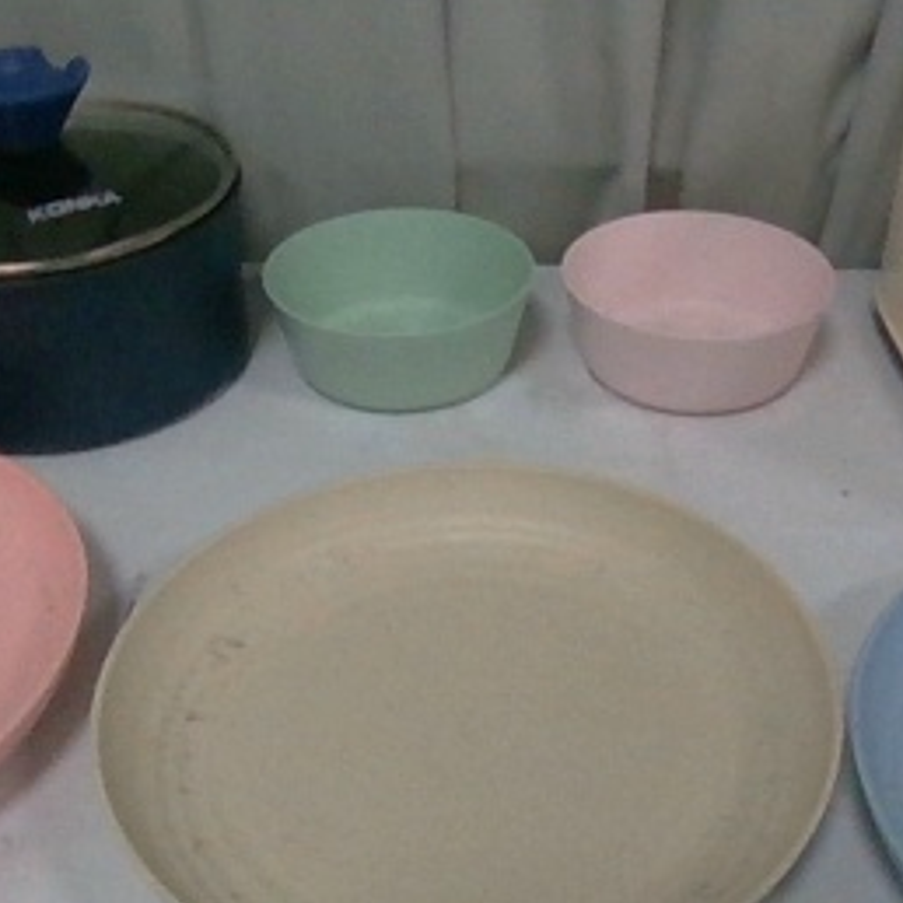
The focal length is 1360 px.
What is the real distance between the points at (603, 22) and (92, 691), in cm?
37.1
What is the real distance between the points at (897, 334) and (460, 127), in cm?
22.3
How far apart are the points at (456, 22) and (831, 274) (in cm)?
21.2
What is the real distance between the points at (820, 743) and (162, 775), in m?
0.196
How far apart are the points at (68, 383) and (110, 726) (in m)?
0.208
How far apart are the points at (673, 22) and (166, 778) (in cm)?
39.4
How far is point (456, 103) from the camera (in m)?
0.637
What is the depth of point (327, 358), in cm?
61.0
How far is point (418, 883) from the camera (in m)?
0.394
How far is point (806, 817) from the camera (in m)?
0.379
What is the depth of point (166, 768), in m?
0.414
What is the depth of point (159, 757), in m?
0.416
